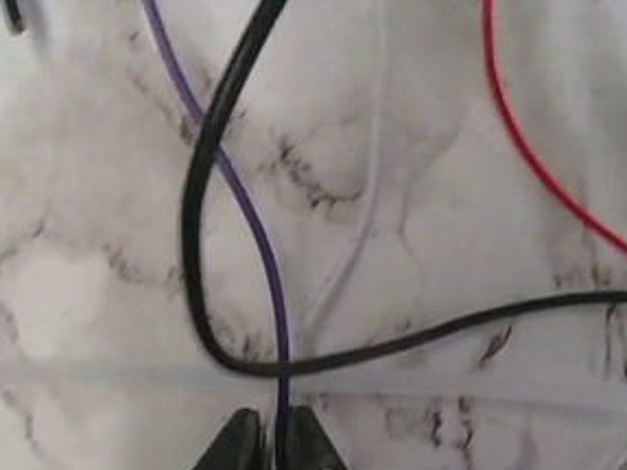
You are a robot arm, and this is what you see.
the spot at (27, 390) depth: 13.8 centimeters.
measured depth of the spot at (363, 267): 16.2 centimeters.
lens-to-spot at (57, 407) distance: 13.9 centimeters.
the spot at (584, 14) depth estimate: 18.9 centimeters.
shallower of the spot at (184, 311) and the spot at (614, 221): The spot at (184, 311).
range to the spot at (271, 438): 15.1 centimeters.
